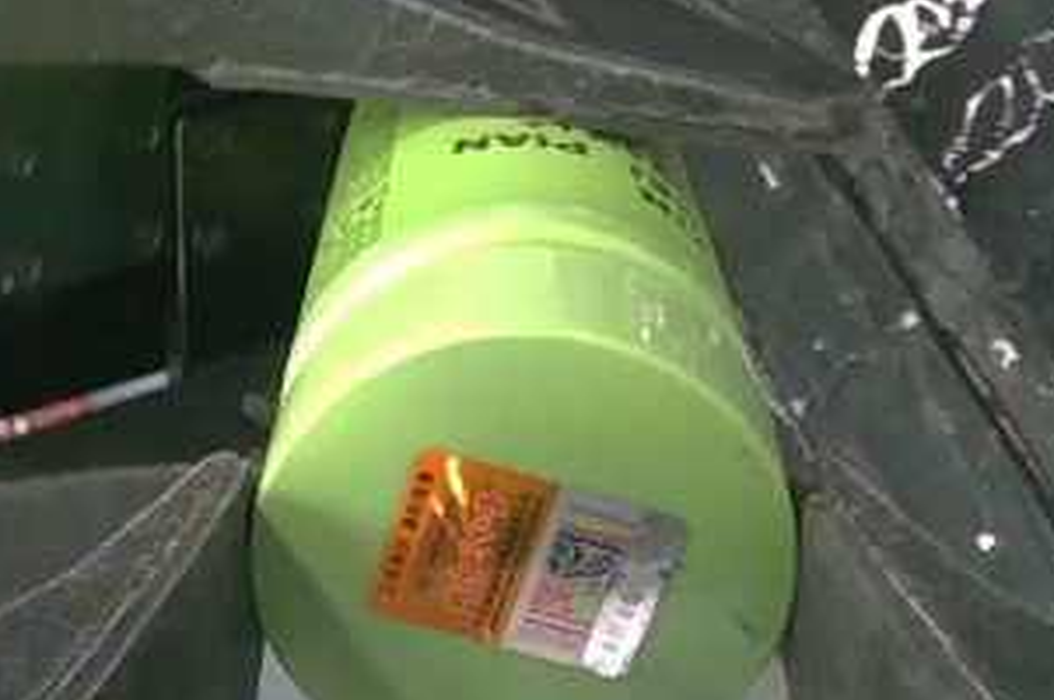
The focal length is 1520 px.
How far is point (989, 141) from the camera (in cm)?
49.4
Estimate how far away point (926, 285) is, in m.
0.513
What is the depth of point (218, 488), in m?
0.129
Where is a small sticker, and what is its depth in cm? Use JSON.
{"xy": [530, 565], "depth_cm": 13.7}
